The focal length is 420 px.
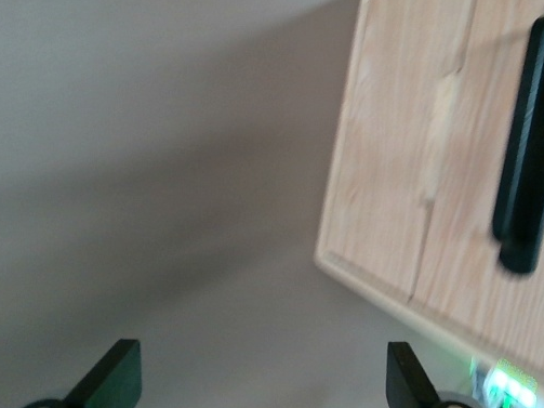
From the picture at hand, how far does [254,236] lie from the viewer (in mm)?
483

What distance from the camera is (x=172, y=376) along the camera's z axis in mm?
473

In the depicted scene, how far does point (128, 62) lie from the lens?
1.268 feet

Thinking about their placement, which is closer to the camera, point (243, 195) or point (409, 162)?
point (409, 162)

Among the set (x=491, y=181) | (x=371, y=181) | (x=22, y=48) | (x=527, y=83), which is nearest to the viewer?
(x=527, y=83)

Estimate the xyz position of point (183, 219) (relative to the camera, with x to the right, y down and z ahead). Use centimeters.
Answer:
(-9.2, 1.5, 44.2)

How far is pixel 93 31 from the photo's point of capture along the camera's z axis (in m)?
0.370

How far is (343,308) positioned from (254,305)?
135mm

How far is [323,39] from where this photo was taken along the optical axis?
468 mm

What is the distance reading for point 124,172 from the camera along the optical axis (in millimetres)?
409

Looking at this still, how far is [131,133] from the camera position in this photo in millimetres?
402

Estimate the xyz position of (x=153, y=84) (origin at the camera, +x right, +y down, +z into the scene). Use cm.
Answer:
(-11.3, -11.3, 40.0)

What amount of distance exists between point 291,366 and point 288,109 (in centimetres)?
32.7

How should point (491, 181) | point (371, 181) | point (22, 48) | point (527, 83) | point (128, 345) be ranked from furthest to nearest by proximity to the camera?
point (371, 181)
point (22, 48)
point (491, 181)
point (527, 83)
point (128, 345)

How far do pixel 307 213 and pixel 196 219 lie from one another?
0.449 feet

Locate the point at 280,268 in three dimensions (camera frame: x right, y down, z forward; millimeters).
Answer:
(11, 78, 509)

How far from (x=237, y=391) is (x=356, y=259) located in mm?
226

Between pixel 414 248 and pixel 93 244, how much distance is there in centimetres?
30.3

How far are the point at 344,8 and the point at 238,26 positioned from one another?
0.442ft

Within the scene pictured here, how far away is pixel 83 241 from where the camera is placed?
0.407m

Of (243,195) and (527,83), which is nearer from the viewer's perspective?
(527,83)

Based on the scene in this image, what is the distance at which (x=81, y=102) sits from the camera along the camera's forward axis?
380 mm

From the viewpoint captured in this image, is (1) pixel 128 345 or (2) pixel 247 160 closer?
(1) pixel 128 345
